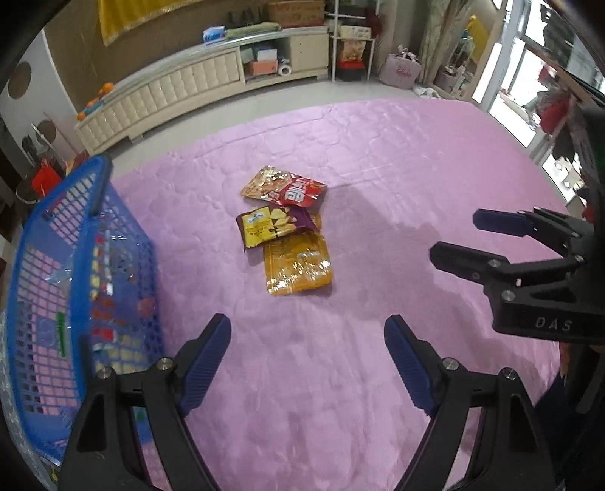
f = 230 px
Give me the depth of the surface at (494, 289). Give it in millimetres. 83 mm.
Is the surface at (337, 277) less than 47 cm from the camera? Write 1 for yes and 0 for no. 1
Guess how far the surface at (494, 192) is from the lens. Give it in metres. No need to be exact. 0.28 m.
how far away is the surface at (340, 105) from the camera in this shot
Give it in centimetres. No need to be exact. 36 cm.
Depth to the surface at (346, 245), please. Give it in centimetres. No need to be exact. 23 cm.
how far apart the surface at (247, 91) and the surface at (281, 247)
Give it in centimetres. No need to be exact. 143 cm.
